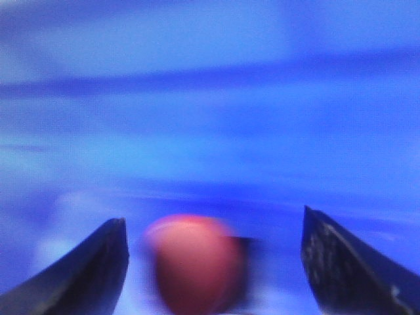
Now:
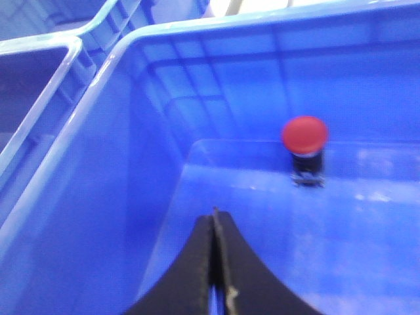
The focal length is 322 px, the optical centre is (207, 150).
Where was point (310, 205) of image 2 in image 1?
out of view
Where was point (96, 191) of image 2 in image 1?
out of view
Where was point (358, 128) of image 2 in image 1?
[355, 204]
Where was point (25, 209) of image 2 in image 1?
out of view
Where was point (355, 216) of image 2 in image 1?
out of view
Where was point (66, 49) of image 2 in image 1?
out of view
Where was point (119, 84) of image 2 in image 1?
out of view
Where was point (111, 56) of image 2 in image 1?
out of view
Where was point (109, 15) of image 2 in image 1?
out of view
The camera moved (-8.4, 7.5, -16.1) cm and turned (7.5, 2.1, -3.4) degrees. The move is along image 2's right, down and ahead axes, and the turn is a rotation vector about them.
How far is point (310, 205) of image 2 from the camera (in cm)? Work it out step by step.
In image 1: out of view, so can't triangulate
Estimated depth ≈ 32.4 cm
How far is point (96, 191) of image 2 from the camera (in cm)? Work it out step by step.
In image 1: out of view, so can't triangulate
Estimated depth ≈ 27.0 cm
